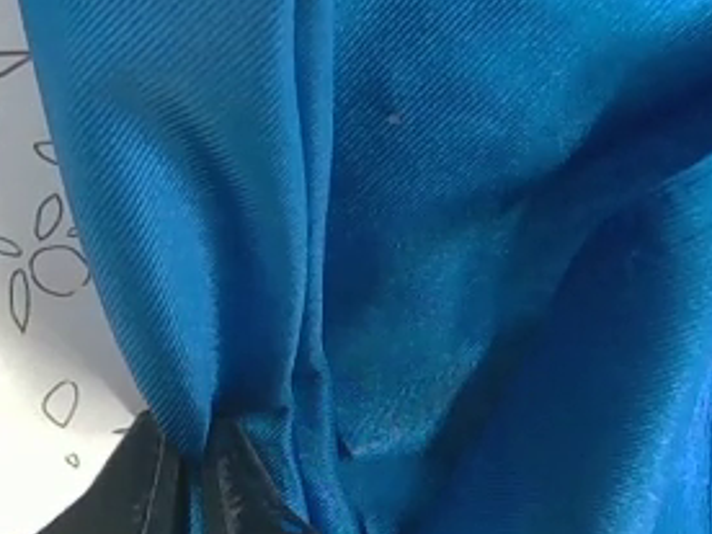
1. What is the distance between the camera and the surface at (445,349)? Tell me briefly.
Depth: 5.8 inches.
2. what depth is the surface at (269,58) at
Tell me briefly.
The surface at (269,58) sits about 4.2 inches away.
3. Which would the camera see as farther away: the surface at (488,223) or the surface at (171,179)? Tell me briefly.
The surface at (488,223), I'd say.
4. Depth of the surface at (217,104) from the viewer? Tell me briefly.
It's roughly 4.3 inches from the lens.
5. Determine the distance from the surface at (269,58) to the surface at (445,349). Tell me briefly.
I'd say 2.3 inches.
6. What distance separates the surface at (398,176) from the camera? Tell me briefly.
About 5.0 inches from the camera.
